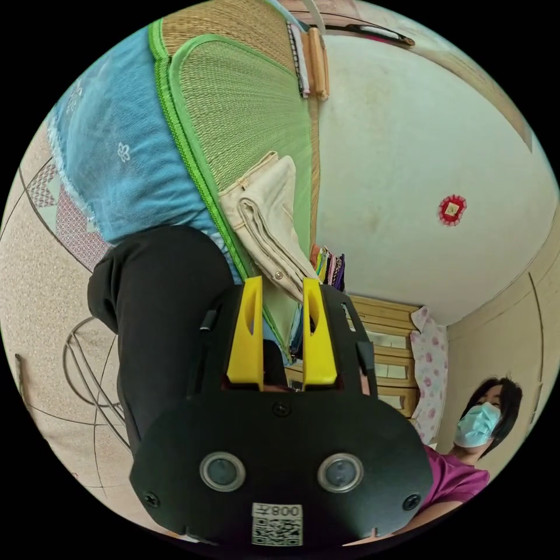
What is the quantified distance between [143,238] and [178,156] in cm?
10.9

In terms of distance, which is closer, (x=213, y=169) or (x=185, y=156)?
(x=185, y=156)

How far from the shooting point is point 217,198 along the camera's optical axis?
7.84 inches

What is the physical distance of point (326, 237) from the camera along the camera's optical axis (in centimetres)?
238.7

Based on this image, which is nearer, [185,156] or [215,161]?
[185,156]

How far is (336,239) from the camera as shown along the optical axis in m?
2.364

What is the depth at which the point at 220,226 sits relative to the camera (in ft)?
0.732

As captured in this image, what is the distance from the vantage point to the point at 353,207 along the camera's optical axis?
181.7cm

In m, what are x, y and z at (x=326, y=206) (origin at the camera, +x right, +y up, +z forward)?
(0.549, 1.025, 1.917)

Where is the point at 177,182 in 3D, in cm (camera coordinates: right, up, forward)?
(-12.9, 12.5, 15.1)

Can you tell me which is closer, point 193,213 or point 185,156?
point 185,156

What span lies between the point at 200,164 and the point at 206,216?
7.4cm

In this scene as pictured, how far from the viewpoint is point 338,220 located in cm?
206.5

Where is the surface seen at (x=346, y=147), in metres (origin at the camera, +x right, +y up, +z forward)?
(0.609, 1.347, 1.184)

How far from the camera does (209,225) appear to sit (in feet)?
0.726

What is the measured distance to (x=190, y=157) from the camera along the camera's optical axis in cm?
13.7

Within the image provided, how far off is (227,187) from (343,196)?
1949 mm

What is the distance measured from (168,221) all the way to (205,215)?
57mm

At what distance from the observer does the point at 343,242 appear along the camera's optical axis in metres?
2.374

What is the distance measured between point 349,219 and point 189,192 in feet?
7.247

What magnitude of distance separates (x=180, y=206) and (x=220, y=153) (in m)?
0.095
